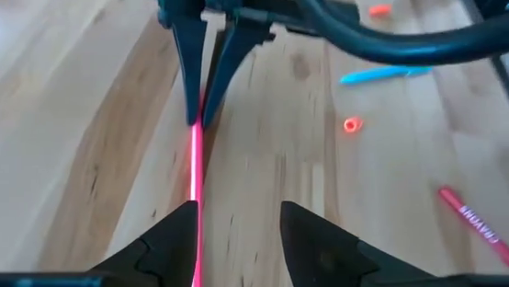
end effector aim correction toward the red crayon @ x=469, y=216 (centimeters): right by 19 / down by 6
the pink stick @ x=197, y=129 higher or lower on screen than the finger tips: higher
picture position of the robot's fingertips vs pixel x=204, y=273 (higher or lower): higher
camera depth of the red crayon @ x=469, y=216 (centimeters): 23
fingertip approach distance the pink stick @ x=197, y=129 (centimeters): 12
